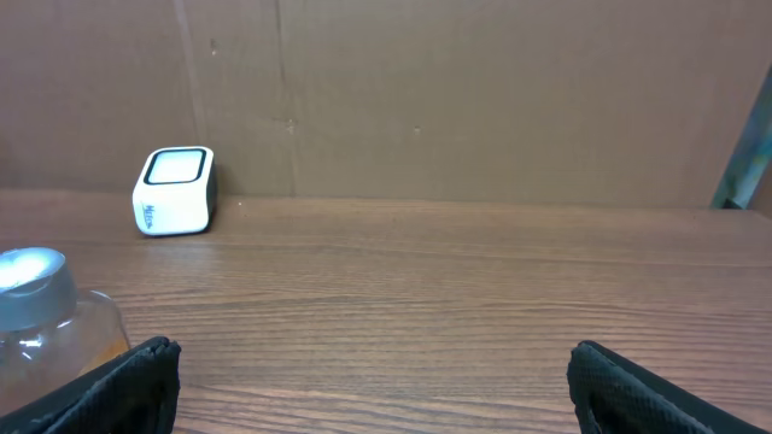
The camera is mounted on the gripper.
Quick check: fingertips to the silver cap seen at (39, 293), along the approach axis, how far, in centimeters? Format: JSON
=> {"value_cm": 6.4}
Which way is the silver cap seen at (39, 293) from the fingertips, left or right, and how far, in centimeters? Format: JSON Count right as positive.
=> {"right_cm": -14.7}
